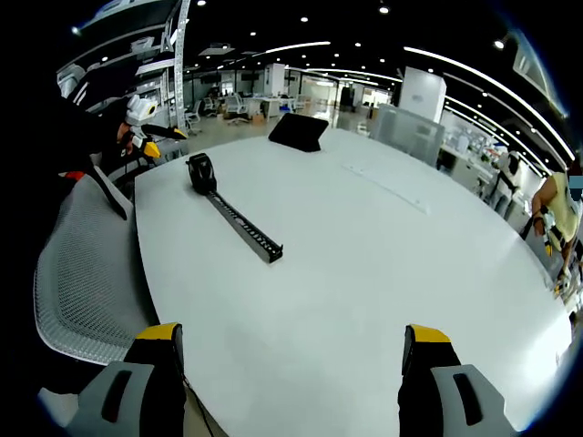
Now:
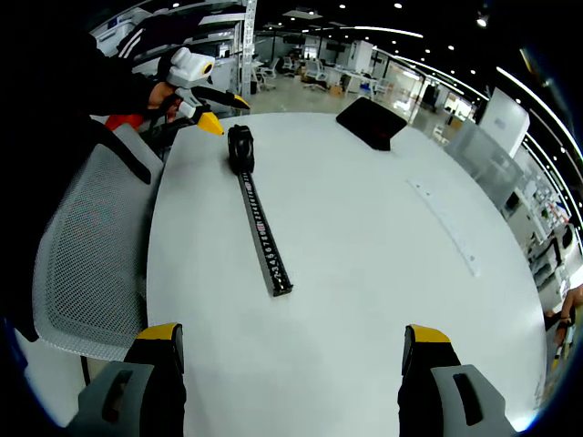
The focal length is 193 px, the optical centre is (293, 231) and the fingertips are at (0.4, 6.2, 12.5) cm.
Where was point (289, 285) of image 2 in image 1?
[279, 248]
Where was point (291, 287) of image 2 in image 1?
[281, 249]
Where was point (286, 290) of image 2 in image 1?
[278, 254]
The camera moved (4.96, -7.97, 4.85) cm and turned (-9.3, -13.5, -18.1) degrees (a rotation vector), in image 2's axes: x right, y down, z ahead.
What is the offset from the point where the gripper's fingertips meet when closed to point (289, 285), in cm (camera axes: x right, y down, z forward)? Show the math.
In image 1: (279, 248)
Lens distortion: small
Corrected for the turn = (279, 248) rotated by (9.3, 13.5, 18.1) degrees = (324, 219)
Disparity in y = 219 - 285 = -66 px
Pixels from centre = 219 - 231 = -12 px
Depth = (focal length * move down - pixels from centre * move ahead) / disparity = (193 * (-7.97) - (-12) * 4.85) / (-66) = (-1538.21 - (-58.2)) / (-66) = -1480.01 / (-66) = 22.4 cm
Right of the camera = (x - centre x) * depth / focal length = (289 - 293) * 22.4 / 193 = -0.5 cm
Down from the camera = (y - centre y) * depth / focal length = (285 - 231) * 22.4 / 193 = 6.3 cm
Offset = (right, down, depth) - fingertips = (-0.5, 6.3, 22.4) - (0.4, 6.2, 12.5) = (-0.9, 0.1, 9.9) cm
Would closing now pinch that exact spot? no
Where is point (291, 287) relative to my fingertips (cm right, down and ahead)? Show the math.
In image 1: (281, 249)
Lens distortion: small
Corrected for the turn = (281, 249) rotated by (9.3, 13.5, 18.1) degrees = (326, 221)
Disparity in y = 221 - 287 = -66 px
Pixels from centre = 221 - 231 = -10 px
Depth = (focal length * move down - pixels from centre * move ahead) / disparity = (193 * (-7.97) - (-10) * 4.85) / (-66) = (-1538.21 - (-48.5)) / (-66) = -1489.71 / (-66) = 22.6 cm
Right of the camera = (x - centre x) * depth / focal length = (291 - 293) * 22.6 / 193 = -0.2 cm
Down from the camera = (y - centre y) * depth / focal length = (287 - 231) * 22.6 / 193 = 6.6 cm
Offset = (right, down, depth) - fingertips = (-0.2, 6.6, 22.6) - (0.4, 6.2, 12.5) = (-0.6, 0.4, 10.1) cm
Would closing now pinch that exact spot? no
